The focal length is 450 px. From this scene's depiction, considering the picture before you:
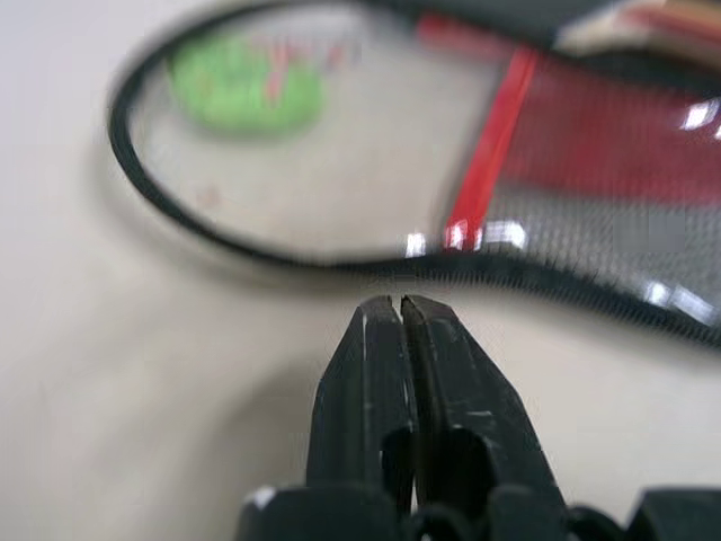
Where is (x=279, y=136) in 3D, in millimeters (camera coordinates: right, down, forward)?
(-30, -52, 169)

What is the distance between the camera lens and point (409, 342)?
77 millimetres

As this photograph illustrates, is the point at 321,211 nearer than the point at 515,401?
No

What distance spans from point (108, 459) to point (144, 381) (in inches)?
0.74

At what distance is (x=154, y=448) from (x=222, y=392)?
0.02 meters

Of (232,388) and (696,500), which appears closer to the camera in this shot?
(696,500)

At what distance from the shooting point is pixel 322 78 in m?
0.19

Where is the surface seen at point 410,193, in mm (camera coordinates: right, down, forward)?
(17, -27, 153)

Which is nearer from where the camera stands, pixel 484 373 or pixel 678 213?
pixel 484 373

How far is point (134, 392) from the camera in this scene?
109mm

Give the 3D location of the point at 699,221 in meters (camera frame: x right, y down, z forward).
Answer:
(0.107, -0.016, 0.139)

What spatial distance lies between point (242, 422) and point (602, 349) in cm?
9.3

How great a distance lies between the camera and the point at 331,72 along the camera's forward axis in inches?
7.66

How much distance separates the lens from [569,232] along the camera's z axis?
136 mm

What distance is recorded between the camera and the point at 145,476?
9.7 centimetres

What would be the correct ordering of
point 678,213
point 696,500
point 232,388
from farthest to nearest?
point 678,213
point 232,388
point 696,500

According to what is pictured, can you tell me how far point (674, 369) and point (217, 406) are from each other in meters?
0.12

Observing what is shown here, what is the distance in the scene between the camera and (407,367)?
0.07 m

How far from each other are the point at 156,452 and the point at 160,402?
0.46 inches

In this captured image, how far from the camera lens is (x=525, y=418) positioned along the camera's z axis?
0.210ft

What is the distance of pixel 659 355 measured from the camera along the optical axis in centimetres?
11.6

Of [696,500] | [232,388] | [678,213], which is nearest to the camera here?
[696,500]

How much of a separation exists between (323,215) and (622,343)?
94mm
